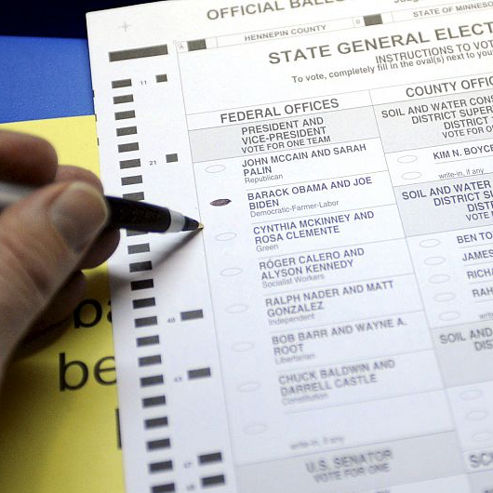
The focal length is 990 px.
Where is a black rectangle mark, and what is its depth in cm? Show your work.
Location: (139, 53)
Edges: (110, 57), (168, 48)
Size in the image = sqrt((168 - 110)**2 + (57 - 48)**2) = 59 px
Real size ~ 2.1 cm
Depth = focal length * real size / size in the image = 990 * 2.1 / 59 = 35.2 cm
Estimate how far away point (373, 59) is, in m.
0.345
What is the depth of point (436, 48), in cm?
34.6
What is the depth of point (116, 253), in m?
0.324
